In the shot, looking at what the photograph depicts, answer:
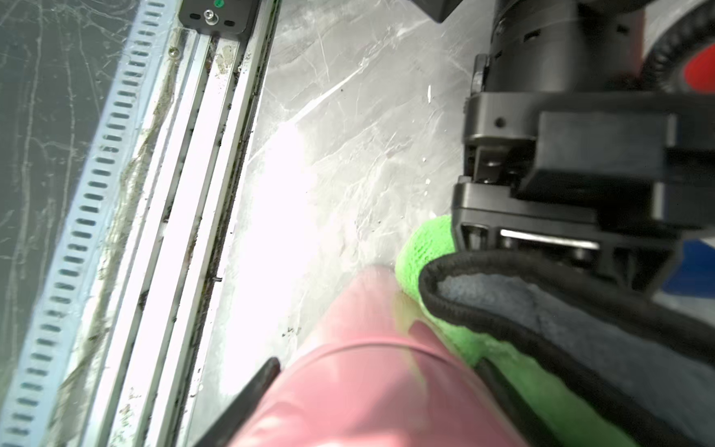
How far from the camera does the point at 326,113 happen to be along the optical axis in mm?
282

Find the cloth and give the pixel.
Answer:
[426, 249]

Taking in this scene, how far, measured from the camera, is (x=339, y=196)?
0.27m

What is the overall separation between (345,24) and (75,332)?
1.222 ft

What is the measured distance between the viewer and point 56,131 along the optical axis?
10.69 inches

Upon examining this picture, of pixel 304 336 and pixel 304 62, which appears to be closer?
pixel 304 336

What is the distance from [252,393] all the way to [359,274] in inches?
6.83

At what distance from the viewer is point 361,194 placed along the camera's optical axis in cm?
27.0

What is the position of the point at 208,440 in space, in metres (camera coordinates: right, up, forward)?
(-0.033, -0.046, 0.064)

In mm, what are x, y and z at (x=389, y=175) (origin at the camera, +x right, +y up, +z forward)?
(33, 45, 272)

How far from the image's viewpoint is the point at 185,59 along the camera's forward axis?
0.28m

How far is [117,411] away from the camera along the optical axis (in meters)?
0.24

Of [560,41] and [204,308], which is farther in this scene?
[204,308]

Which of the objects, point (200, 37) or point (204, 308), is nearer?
point (204, 308)

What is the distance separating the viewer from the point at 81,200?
26.4cm

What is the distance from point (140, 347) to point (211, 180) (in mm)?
151

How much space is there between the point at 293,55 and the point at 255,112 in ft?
0.24

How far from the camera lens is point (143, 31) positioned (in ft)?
0.94
